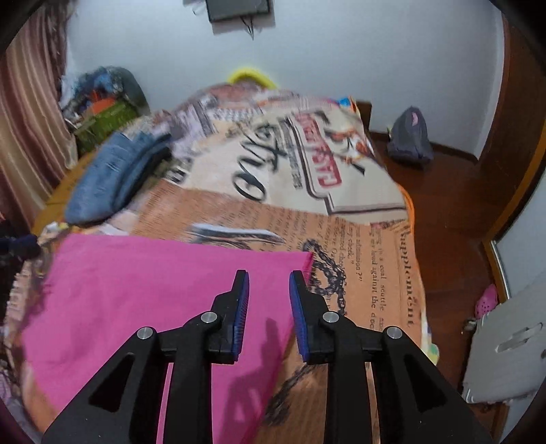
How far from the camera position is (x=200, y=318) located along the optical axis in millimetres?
75

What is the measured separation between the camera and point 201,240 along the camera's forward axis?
27.0 cm

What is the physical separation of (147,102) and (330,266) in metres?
1.908

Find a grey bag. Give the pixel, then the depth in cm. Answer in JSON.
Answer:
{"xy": [410, 137], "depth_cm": 105.8}

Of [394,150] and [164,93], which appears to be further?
[164,93]

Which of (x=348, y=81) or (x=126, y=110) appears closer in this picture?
(x=348, y=81)

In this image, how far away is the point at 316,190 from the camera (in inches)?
12.35

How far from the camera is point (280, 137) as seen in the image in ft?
1.227

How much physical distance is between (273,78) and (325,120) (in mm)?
1098

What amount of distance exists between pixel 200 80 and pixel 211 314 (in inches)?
65.59

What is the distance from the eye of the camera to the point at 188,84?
49.03 inches

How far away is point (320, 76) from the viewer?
44.46 inches

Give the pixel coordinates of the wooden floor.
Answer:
(450,205)

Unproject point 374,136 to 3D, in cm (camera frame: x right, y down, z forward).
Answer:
(84.2, -70.8, 138.0)

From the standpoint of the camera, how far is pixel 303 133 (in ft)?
1.234

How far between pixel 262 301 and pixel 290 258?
61 millimetres

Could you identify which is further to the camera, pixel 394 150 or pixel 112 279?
pixel 394 150

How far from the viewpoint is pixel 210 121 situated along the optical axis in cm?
54.0

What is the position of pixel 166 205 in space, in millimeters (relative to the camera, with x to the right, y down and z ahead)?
(-159, -34, 307)
